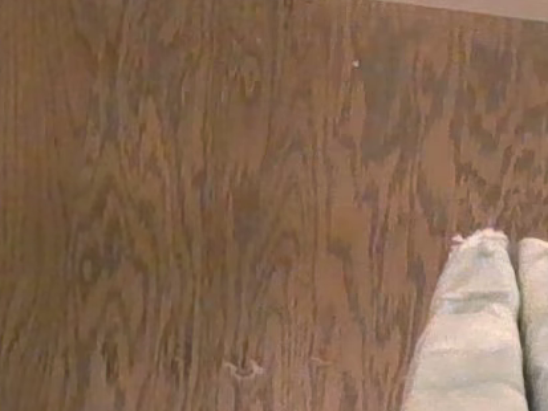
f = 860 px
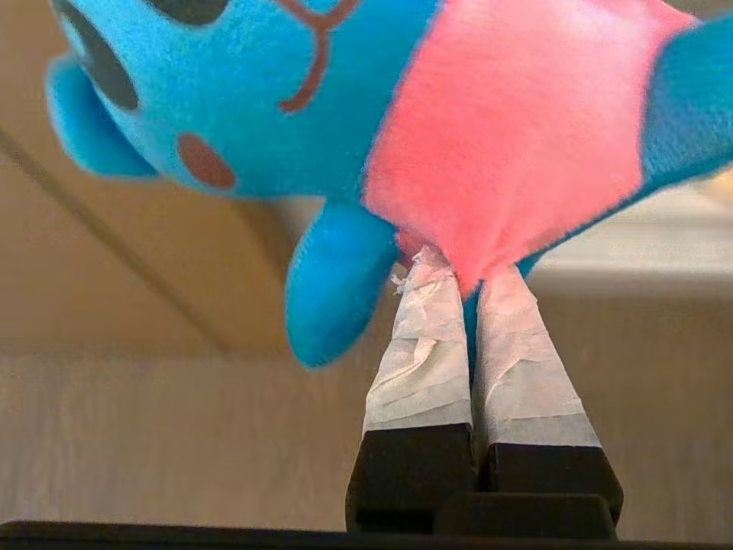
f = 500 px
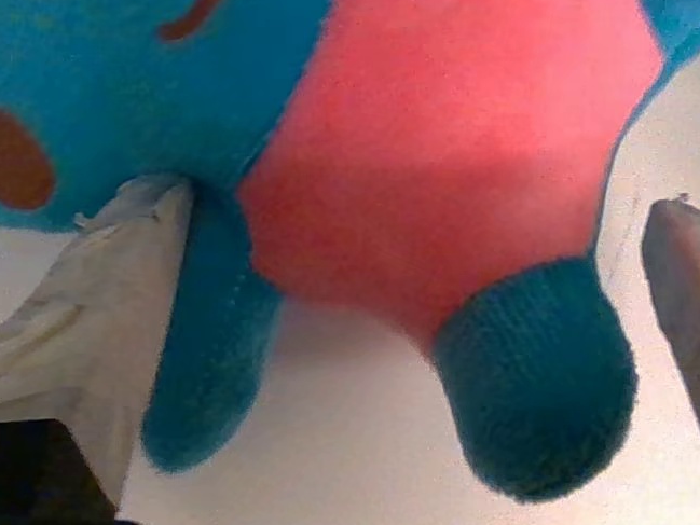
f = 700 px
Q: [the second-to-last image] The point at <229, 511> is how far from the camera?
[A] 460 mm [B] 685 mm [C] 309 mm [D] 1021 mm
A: B
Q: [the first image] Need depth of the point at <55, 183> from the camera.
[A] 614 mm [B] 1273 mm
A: A
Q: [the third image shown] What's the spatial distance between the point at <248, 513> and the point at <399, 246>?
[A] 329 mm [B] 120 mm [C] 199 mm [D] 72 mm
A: D
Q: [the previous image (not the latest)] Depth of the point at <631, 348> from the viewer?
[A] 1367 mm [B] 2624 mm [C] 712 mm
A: C
